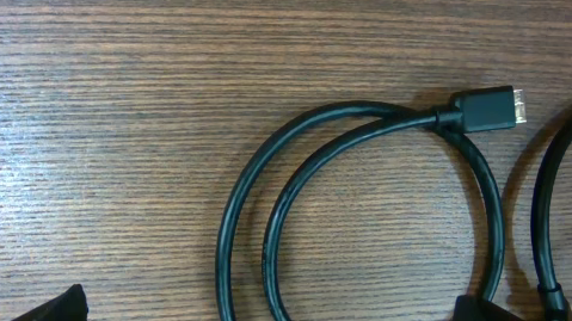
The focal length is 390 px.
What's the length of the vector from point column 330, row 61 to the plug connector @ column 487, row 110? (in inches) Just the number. 2.3
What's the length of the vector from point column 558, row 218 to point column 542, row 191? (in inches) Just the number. 0.8
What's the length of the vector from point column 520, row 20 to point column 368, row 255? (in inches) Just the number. 4.4
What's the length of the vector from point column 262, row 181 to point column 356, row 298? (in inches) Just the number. 2.3
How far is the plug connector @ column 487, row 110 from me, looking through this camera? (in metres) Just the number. 0.141
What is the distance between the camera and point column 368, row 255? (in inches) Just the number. 5.9
